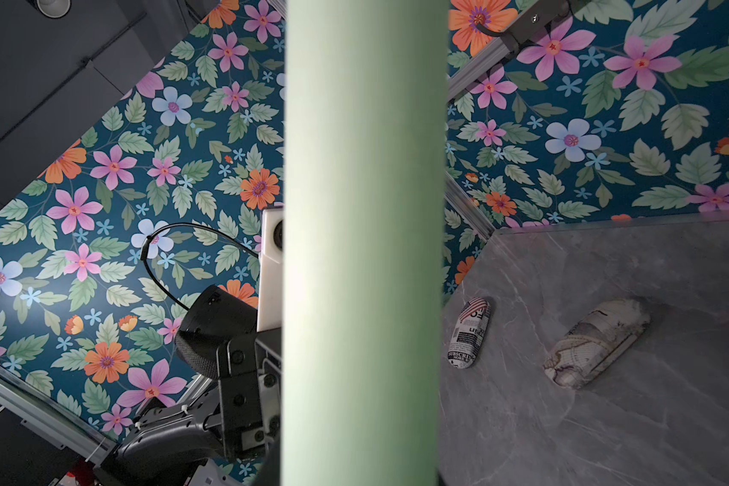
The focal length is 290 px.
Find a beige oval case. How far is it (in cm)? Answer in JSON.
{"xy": [595, 344], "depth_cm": 41.6}
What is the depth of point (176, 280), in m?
0.705
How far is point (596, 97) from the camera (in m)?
0.453
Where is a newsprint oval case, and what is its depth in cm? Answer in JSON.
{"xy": [467, 332], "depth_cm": 62.4}
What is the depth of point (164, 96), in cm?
69.0
